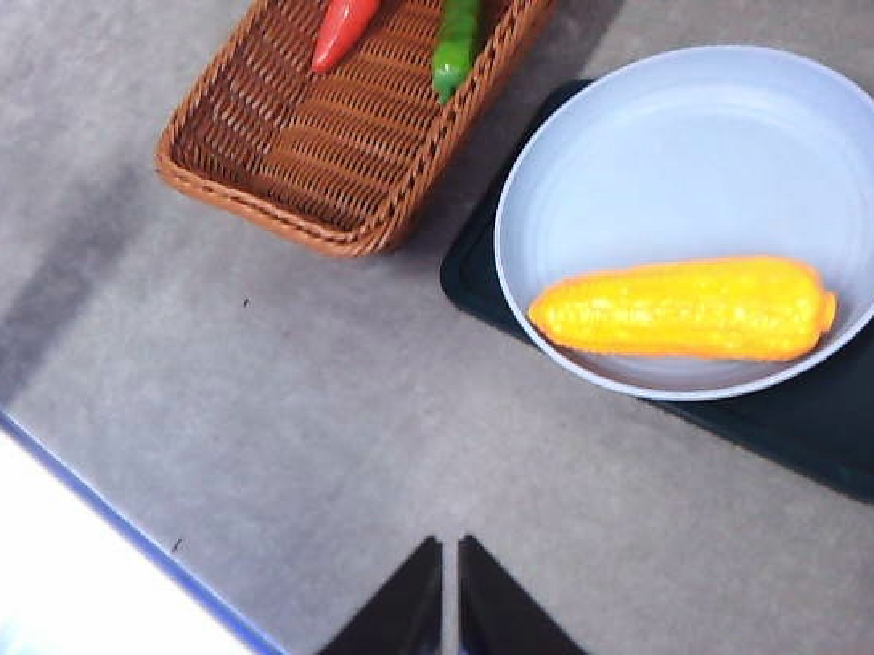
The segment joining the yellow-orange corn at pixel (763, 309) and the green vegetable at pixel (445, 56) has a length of 0.236 m.
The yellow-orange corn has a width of 0.043 m.
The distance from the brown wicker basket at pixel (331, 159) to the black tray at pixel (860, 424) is 0.342 m.
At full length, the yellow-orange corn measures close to 0.136 m.
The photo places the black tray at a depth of 0.326 m.
